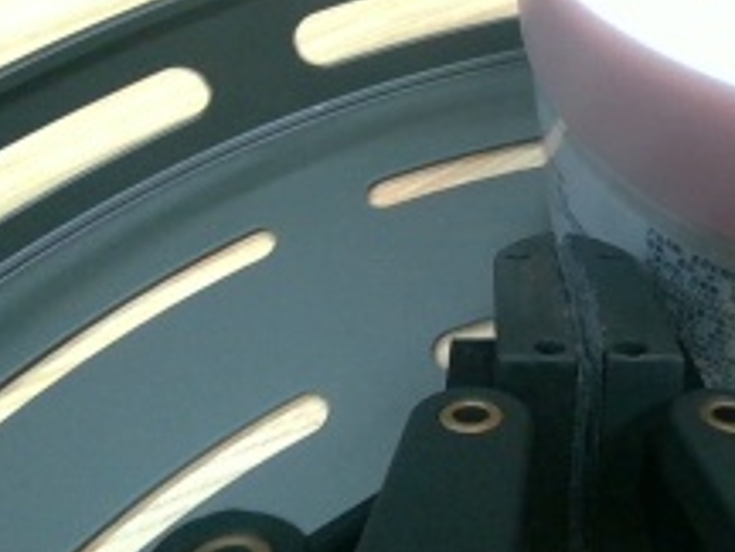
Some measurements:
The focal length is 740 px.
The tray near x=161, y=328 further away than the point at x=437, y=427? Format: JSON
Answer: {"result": true}
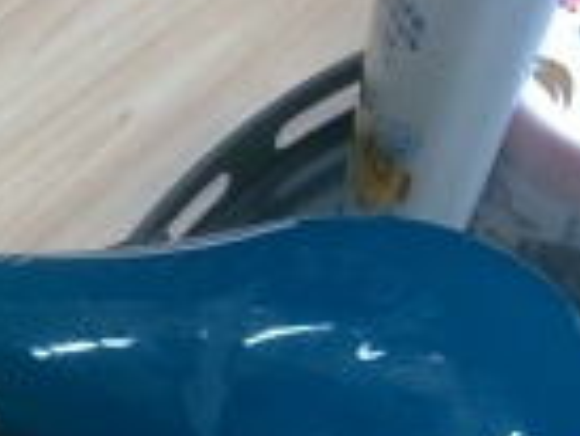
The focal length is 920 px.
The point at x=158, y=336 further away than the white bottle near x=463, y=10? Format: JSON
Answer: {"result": false}
